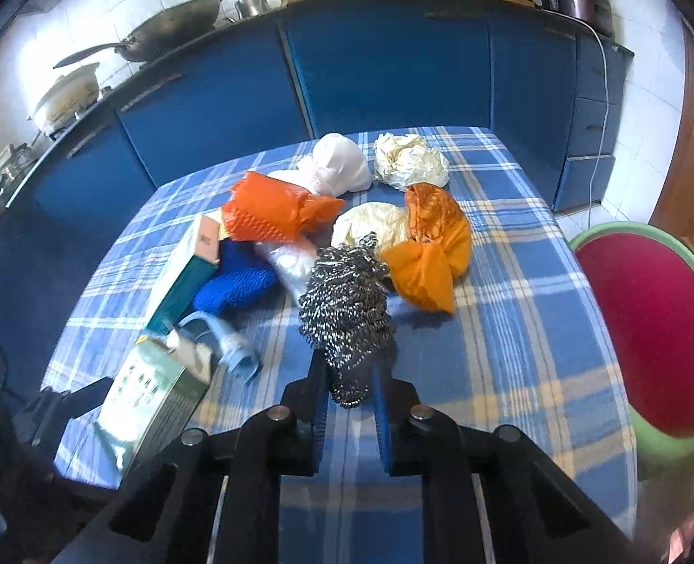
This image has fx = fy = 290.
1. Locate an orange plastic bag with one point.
(432,252)
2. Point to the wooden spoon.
No wooden spoon in this image.
